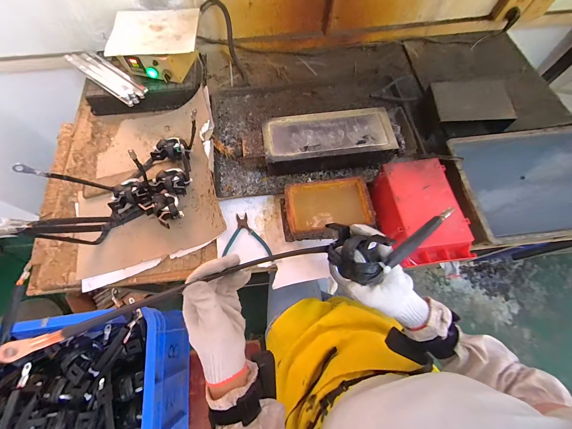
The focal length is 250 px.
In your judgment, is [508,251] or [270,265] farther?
[508,251]

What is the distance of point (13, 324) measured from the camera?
49.5 centimetres

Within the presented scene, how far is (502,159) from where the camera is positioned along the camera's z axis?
974 millimetres

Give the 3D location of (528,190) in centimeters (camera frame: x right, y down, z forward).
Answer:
(103.6, -10.1, 105.7)

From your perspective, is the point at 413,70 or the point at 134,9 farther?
the point at 413,70

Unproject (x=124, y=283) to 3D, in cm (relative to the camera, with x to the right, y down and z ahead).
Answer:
(-41.1, 17.6, 63.1)

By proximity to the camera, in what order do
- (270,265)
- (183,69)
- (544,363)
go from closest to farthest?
(270,265) < (183,69) < (544,363)

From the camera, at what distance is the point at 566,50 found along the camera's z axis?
43.42 inches

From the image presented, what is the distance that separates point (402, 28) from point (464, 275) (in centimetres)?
131.8

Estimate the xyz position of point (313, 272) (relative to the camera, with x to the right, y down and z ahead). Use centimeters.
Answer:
(6.6, 13.9, 58.8)

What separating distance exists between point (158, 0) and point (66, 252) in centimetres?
80.7

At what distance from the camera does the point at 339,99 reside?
822mm

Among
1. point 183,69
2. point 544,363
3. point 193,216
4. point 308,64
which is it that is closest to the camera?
point 193,216

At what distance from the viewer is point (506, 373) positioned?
0.332 metres

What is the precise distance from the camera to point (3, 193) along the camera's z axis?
108.5cm

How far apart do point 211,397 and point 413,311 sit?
290mm

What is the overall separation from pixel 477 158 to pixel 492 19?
515 mm

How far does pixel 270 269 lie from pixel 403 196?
0.354m

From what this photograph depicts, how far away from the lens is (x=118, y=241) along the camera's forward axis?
0.667 metres

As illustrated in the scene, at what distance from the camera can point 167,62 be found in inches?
28.48

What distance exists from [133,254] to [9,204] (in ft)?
3.144

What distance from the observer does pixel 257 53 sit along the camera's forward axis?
926 millimetres

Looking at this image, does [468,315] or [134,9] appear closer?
[134,9]
